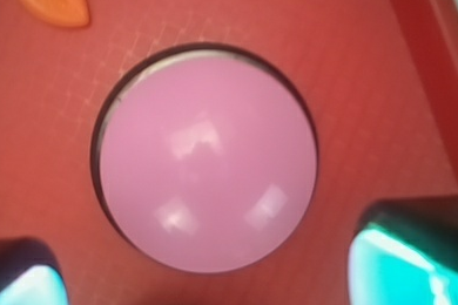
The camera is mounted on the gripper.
[request] I'd like to know the width of the pink button. (in meters) Digits only.
[reply] 0.072
